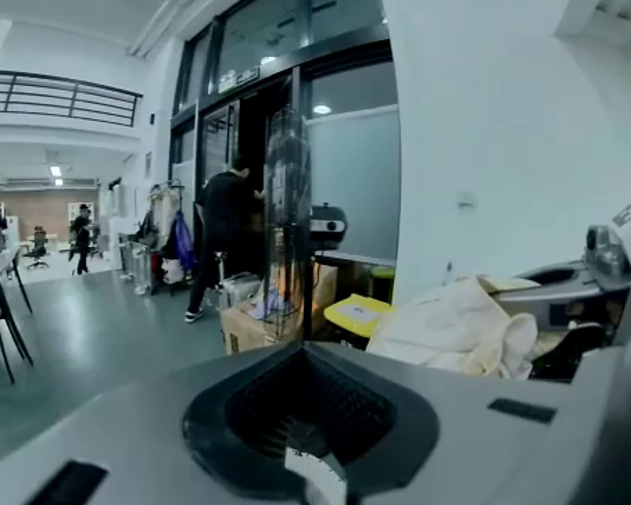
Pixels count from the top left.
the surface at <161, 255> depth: 2.3 meters
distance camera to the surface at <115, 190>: 2.9 meters
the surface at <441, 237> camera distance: 1.1 meters
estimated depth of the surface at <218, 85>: 2.1 meters
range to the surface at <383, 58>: 1.3 meters
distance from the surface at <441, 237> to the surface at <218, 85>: 3.1 meters
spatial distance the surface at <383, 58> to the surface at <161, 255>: 3.3 meters
